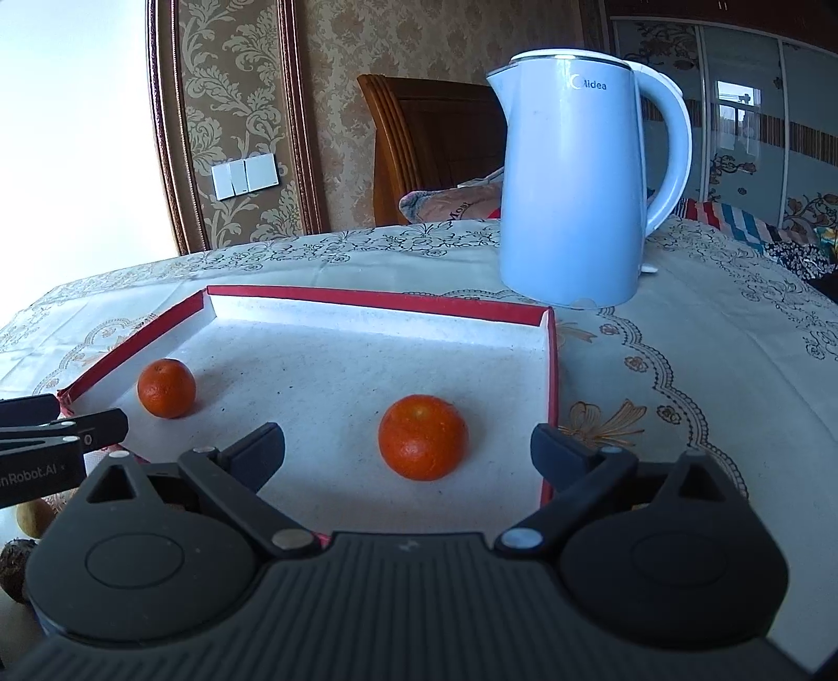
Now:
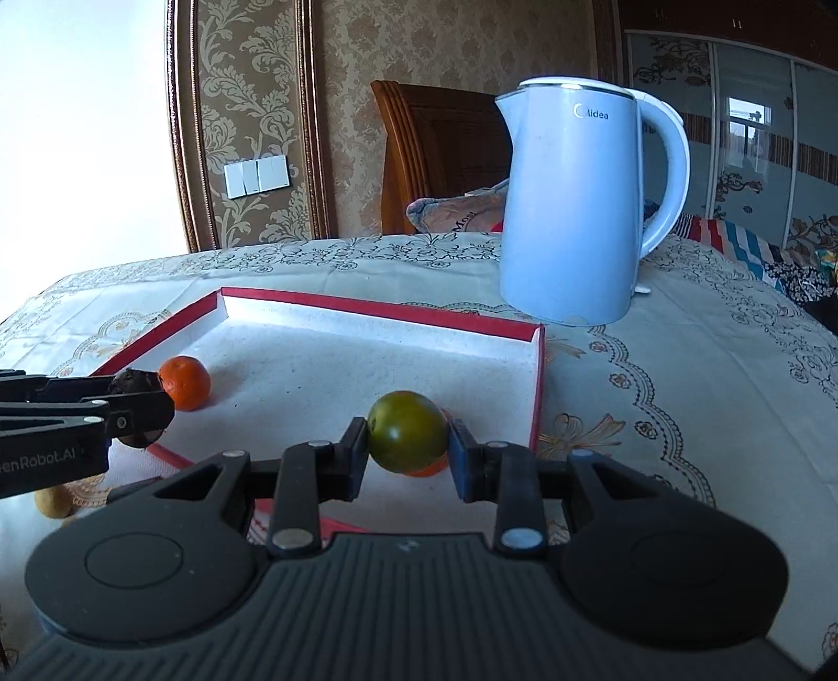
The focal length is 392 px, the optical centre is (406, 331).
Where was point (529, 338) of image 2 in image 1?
[537, 322]
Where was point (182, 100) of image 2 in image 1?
[165, 102]
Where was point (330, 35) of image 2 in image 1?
[313, 31]
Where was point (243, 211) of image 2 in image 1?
[232, 212]
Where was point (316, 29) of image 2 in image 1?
[299, 25]
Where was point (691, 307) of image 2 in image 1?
[699, 286]
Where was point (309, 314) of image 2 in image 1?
[300, 309]
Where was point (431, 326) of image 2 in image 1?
[430, 314]
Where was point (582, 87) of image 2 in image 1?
[577, 57]
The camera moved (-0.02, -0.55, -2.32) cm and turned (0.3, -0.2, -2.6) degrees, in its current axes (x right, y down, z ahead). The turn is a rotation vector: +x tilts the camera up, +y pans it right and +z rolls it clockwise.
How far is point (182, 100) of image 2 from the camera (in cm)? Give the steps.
In image 1: (165, 102)
Lens distortion: too large to triangulate
Depth ≈ 69.6 cm
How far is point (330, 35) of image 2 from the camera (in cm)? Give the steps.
In image 1: (313, 31)
Lens distortion: too large to triangulate
Depth ≈ 91.8 cm
